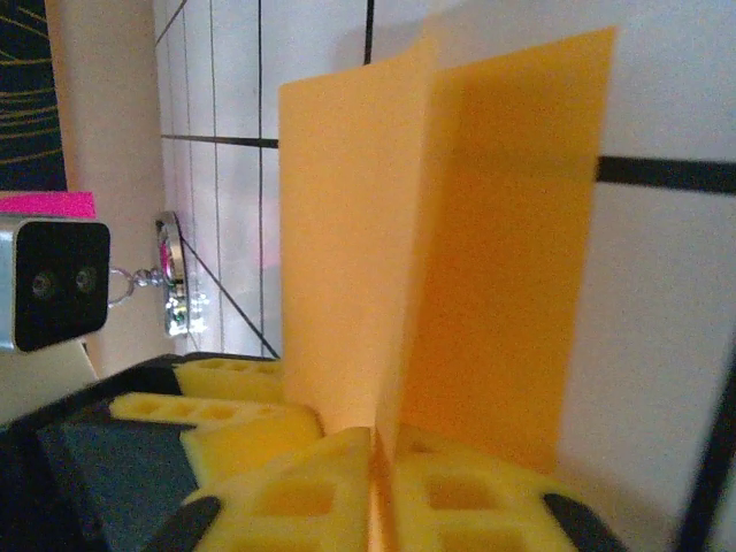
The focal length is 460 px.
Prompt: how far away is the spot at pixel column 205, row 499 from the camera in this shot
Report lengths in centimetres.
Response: About 6.4 centimetres

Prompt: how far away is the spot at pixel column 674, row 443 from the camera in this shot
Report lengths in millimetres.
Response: About 63 millimetres

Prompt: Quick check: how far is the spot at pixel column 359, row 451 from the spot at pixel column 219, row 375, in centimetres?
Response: About 10.6 centimetres

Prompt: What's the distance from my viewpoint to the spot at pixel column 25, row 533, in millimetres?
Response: About 123 millimetres

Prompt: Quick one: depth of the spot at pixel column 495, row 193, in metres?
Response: About 0.087 metres

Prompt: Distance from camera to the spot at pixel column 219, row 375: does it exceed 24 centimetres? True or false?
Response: False

